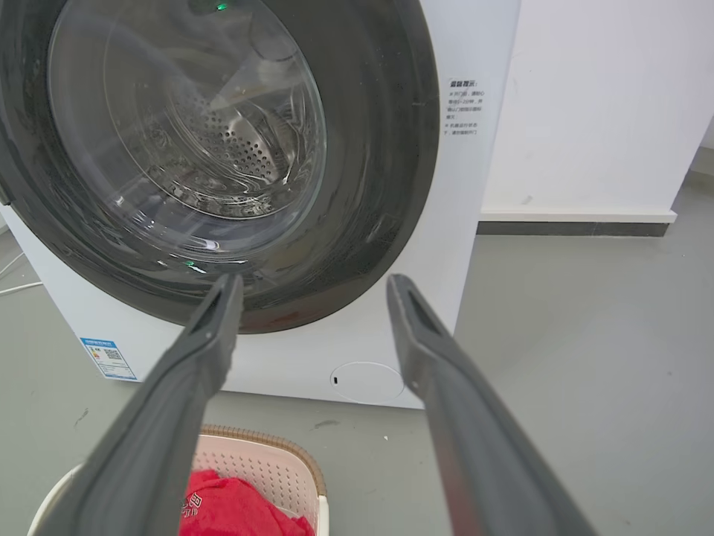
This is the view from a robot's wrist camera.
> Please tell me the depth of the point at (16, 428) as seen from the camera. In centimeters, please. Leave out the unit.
61.8
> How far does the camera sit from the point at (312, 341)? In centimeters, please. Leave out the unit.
55.4
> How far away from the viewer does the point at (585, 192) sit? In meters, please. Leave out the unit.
1.035
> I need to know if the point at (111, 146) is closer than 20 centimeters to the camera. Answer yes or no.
no
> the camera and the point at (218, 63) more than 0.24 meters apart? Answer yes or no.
yes
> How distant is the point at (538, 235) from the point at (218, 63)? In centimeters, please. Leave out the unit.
100.1
